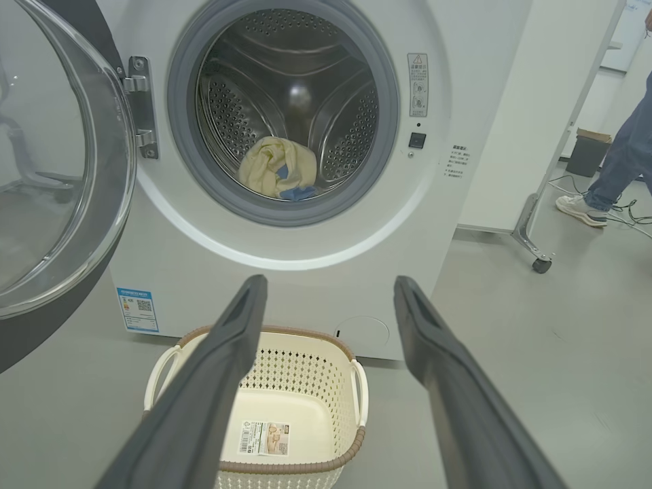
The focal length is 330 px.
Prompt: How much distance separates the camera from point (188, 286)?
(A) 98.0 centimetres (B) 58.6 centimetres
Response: B

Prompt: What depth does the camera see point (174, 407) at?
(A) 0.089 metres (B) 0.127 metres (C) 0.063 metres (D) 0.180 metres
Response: C

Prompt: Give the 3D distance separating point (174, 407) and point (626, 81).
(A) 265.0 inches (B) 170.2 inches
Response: B

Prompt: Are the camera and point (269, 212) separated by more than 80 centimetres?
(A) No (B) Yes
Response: A

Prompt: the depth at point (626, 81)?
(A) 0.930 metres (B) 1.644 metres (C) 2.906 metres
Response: C

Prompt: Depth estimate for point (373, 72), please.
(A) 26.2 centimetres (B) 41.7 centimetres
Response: B

